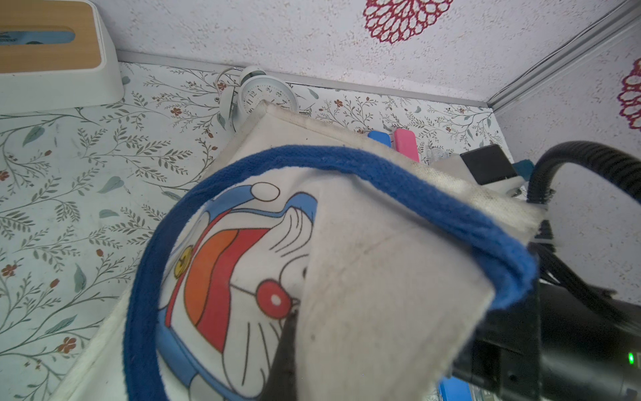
**Does the point at (x=450, y=123) sit beyond the 30 in mark from the camera? True or false?**
false

**The point at (x=150, y=99) closer than the point at (x=157, y=220)? True or false?**
false

**Looking at this photo, would you say the point at (x=413, y=83) is nearer to the camera than the point at (x=144, y=78)? True or false?**
false

**For this image, determine the depth of the point at (x=195, y=94). In inches, please.**
15.4

**What depth does the camera see the point at (x=207, y=18) at? In inches, please.**
14.5

**How far is the point at (x=157, y=220) away from the point at (x=450, y=123)? In inches, please.**
26.0

